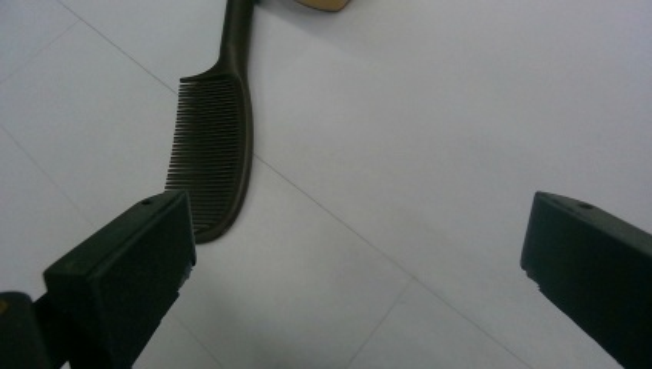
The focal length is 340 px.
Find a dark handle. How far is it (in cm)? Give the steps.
Position in the image: (236, 33)
Opposite edges: (223, 33), (249, 37)
Size in pixels = sqrt((249 - 223)**2 + (37 - 33)**2) = 26 px
Physical size ~ 1.7 cm
Depth = focal length * physical size / size in pixels = 340 * 1.7 / 26 = 22.2 cm
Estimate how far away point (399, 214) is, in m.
0.179
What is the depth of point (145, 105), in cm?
22.0
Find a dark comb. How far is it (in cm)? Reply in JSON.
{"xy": [209, 171], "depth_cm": 19.4}
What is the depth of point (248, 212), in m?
0.187
